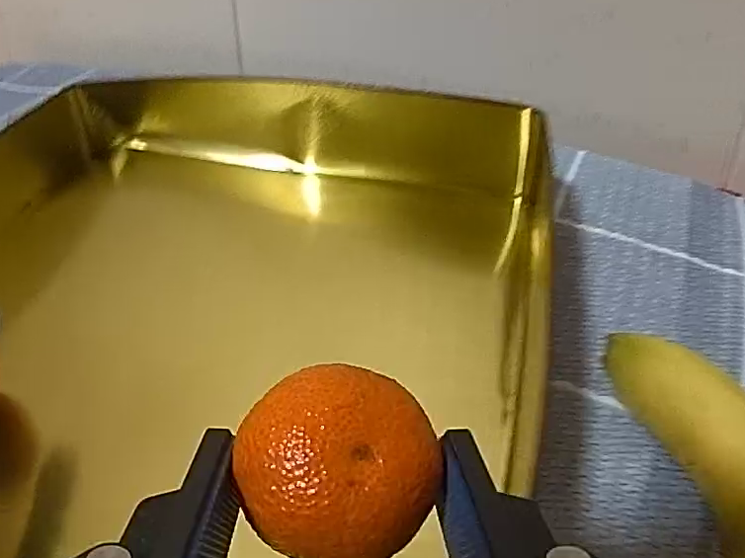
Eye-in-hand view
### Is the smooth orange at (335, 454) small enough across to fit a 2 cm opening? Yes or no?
No.

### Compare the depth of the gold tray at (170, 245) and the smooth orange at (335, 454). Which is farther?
The gold tray.

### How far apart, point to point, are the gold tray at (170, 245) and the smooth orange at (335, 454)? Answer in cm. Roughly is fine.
20 cm.

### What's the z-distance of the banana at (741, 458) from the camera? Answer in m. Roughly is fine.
0.15 m.

